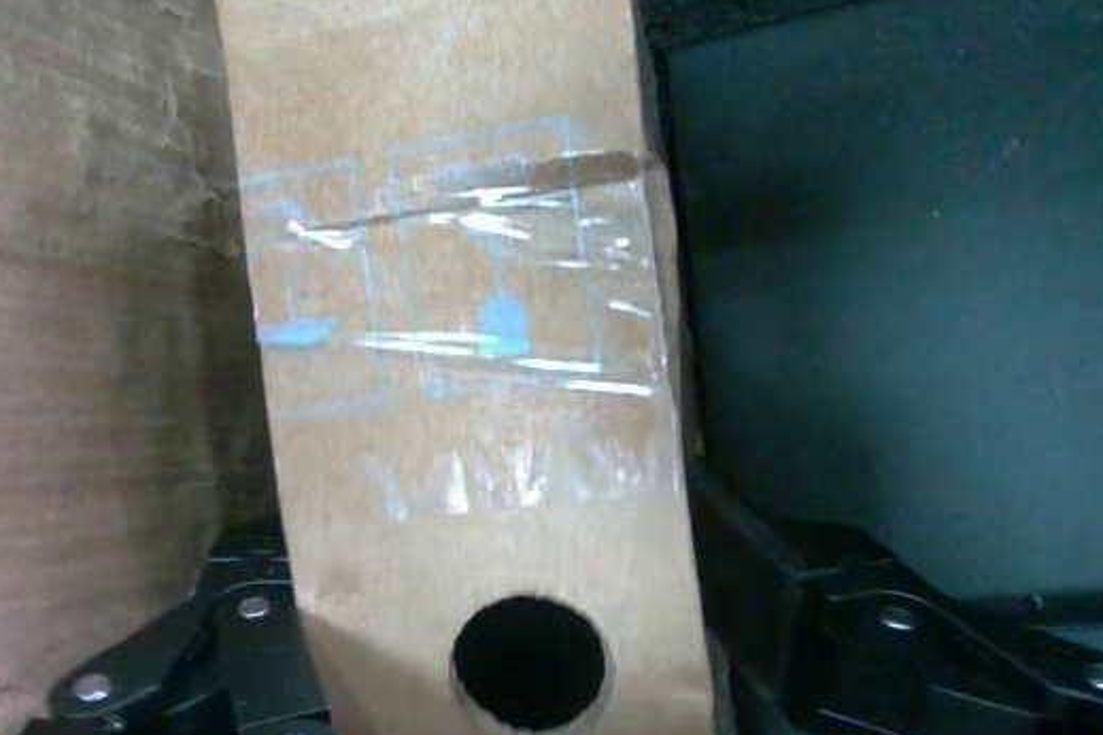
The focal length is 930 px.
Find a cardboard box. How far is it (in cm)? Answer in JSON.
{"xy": [477, 479], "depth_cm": 12.4}
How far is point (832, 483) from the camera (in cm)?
22.9
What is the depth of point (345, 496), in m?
0.128
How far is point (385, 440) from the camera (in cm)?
12.6
